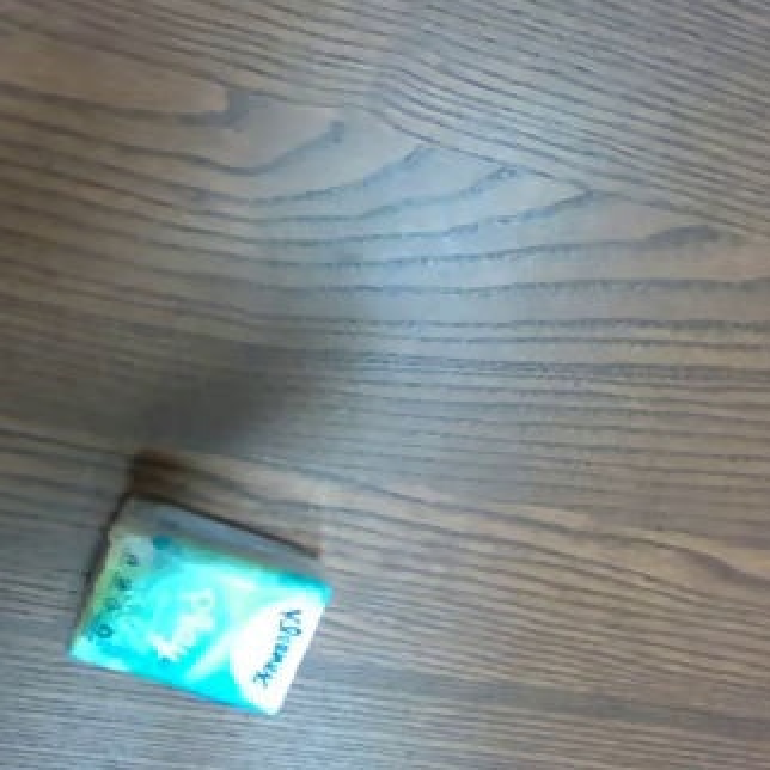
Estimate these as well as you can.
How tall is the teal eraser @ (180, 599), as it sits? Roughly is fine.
3 centimeters

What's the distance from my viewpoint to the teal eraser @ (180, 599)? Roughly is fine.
25 centimeters

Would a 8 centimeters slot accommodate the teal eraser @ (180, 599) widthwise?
yes

